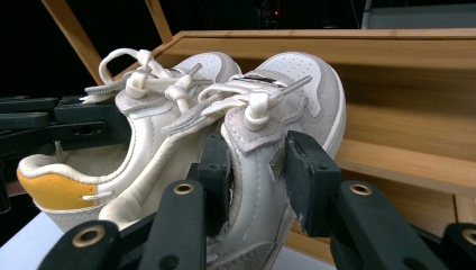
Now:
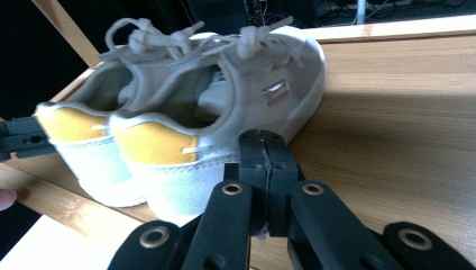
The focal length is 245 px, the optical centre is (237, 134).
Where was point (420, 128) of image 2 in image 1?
[433, 83]
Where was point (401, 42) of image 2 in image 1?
[418, 40]
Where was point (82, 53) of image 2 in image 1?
[160, 31]
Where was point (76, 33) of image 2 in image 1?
[160, 14]
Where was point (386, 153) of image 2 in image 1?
[412, 94]
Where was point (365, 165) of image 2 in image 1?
[400, 99]
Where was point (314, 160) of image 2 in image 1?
[366, 97]
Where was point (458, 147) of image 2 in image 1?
[456, 91]
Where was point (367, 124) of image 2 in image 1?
[399, 81]
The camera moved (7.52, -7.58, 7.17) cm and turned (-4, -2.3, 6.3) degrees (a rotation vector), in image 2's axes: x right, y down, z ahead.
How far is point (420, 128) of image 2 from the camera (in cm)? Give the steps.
Same point in image 1: (433, 83)
Lens distortion: small
Corrected for the turn = (433, 83) rotated by (4, 2.3, -6.3) degrees = (446, 40)
Parallax in y = 40 − 128 = -88 px
Pixels from centre = 40 − 134 = -94 px
Depth = (focal length × move down − pixels from centre × move ahead) / parallax = (245 × (-7.58) − (-94) × 7.17) / (-88) = (-1857.1 − (-673.98)) / (-88) = -1183.12 / (-88) = 13.4 cm
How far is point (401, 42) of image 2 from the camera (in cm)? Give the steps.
Same point in image 1: (418, 40)
Lens distortion: small
Corrected for the turn = (418, 40) rotated by (4, 2.3, -6.3) degrees = (427, -5)
Parallax in y = -5 − 42 = -47 px
Pixels from centre = -5 − 134 = -139 px
Depth = (focal length × move down − pixels from centre × move ahead) / parallax = (245 × (-7.58) − (-139) × 7.17) / (-47) = (-1857.1 − (-996.63)) / (-47) = -860.47 / (-47) = 18.3 cm
